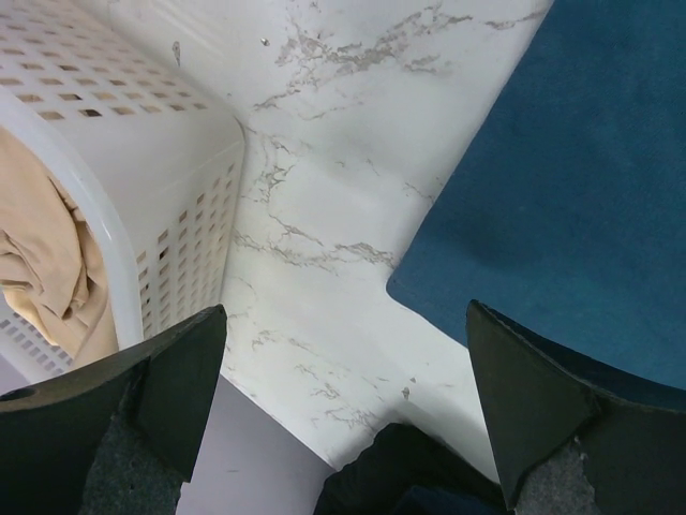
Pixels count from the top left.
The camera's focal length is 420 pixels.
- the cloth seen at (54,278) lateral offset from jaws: Left: 19.8 centimeters.
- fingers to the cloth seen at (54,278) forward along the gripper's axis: 8.9 centimeters.
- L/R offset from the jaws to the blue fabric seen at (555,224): Right: 8.1 centimeters.
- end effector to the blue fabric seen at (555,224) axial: 3.1 centimeters.
